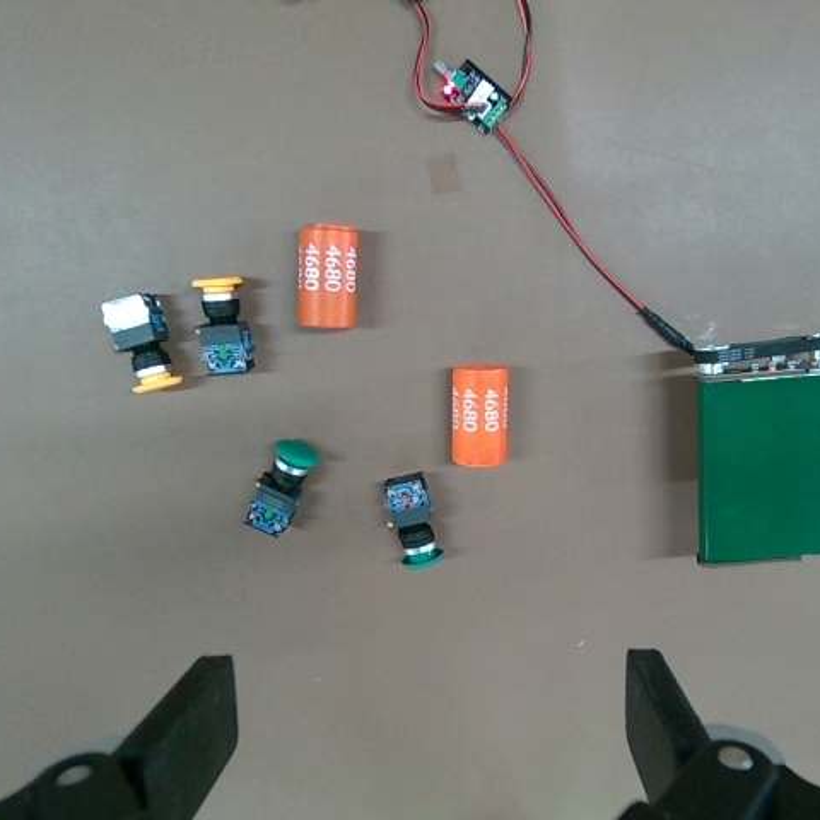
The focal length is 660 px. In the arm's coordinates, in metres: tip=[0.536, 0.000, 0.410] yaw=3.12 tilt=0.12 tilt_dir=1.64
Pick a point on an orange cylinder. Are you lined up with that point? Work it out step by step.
Orange cylinder: pixel (480, 385)
Going straight down, the gripper lands at: (458, 399)
Gap right in the image ~ 0.019 m
Gap up in the image ~ 0.012 m
Image right, in the arm's axes = (cos(yaw), sin(yaw)) = (cos(3.12), sin(3.12)) = (-1.000, 0.022)
Image up, in the arm's axes = (-sin(yaw), cos(yaw)) = (-0.022, -1.000)
Move = gap right * image right + gap up * image up = 0.019 * (-1.000, 0.022) + 0.012 * (-0.022, -1.000) = (-0.019, -0.012) m
Target = tip + move = (0.536, 0.000) + (-0.019, -0.012) = (0.517, -0.012) m
Distance to move = sqrt((-0.019)**2 + (-0.012)**2) = 0.022 m
Lined up (within 0.02 m)? 0.022 >= 0.02, so no
